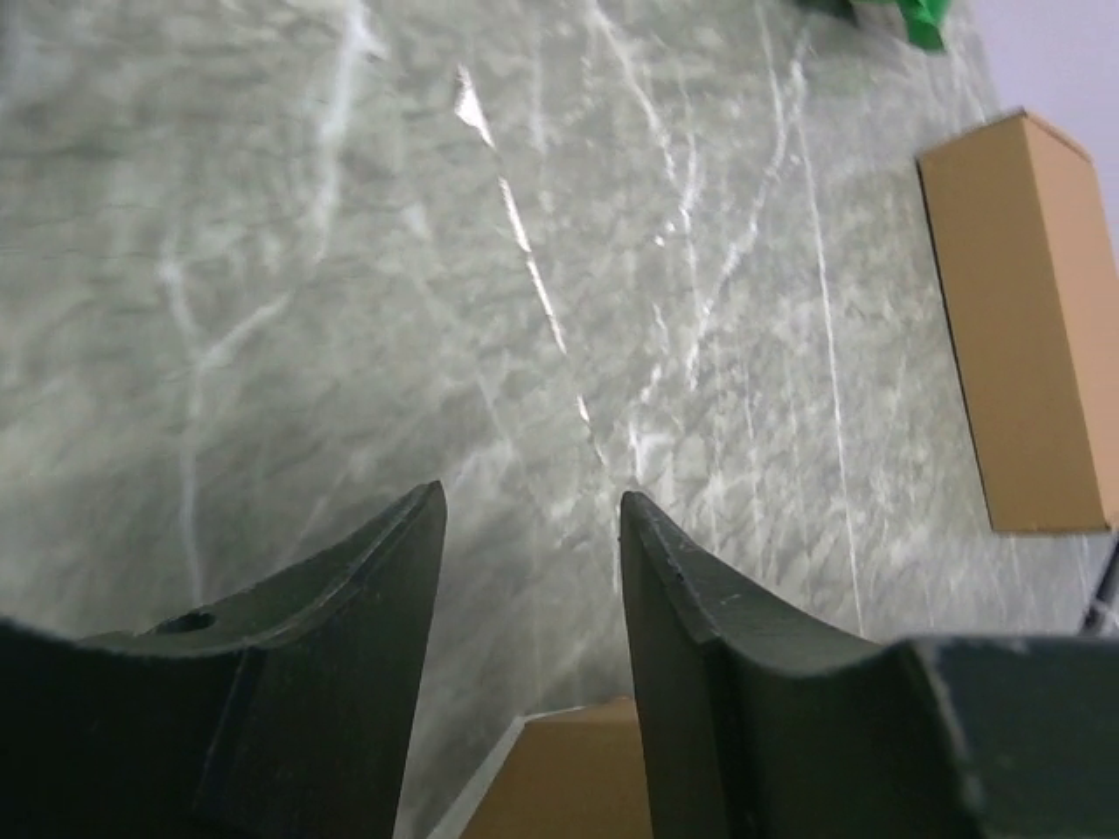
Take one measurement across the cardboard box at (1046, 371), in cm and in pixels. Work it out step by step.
Actual size: about 25.5 cm
Endpoints: (998, 121), (1078, 530)
Apparent size = sqrt((1078 - 998)^2 + (530 - 121)^2) = 417 px
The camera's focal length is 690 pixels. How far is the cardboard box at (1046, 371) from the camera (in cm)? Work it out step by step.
Distance = focal length * actual size / apparent size = 690 * 25.5 / 417 = 42.2 cm
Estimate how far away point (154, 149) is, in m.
0.161
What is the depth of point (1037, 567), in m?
0.489
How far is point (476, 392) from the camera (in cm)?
20.8
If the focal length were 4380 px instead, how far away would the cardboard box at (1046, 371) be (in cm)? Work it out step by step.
Distance = focal length * actual size / apparent size = 4380 * 25.5 / 417 = 267.8 cm
